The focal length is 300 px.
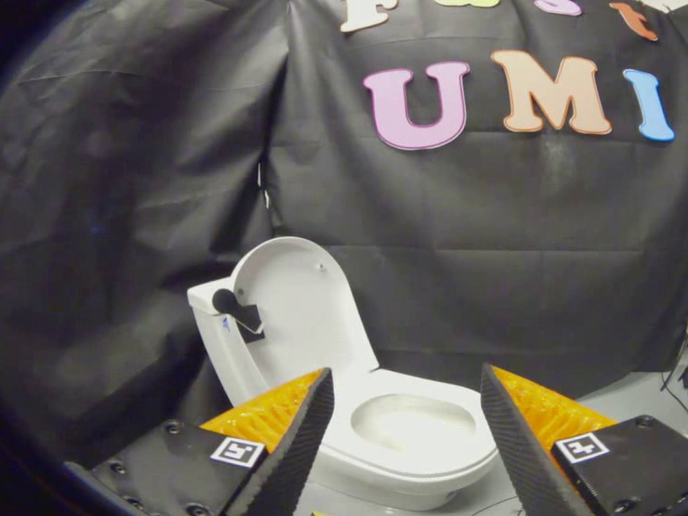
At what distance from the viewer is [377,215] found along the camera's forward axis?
85.1 cm

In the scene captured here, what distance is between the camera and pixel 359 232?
2.897ft

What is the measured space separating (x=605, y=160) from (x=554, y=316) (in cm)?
53.8

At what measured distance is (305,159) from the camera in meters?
0.90

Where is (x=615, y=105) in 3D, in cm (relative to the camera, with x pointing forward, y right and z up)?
(49.5, 73.5, 52.1)

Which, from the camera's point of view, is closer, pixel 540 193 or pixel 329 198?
pixel 540 193

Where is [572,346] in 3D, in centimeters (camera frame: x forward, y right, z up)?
(68.1, 65.8, -31.2)

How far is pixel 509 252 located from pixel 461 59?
2.109 feet

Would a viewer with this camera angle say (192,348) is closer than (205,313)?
No

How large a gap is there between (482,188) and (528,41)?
564mm

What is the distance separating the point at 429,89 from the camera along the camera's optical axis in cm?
69.7

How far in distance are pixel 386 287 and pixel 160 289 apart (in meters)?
0.62

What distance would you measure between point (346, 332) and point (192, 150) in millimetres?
691

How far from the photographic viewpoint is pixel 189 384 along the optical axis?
661 millimetres

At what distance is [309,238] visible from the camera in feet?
3.09

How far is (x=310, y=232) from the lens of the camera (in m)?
0.94

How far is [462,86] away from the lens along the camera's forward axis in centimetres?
65.3

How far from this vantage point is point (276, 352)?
0.60 m

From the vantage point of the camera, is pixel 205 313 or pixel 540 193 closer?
pixel 205 313

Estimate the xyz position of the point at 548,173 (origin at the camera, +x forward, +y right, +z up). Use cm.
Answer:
(63.3, 51.6, 26.0)

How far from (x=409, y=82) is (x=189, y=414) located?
1.19 meters
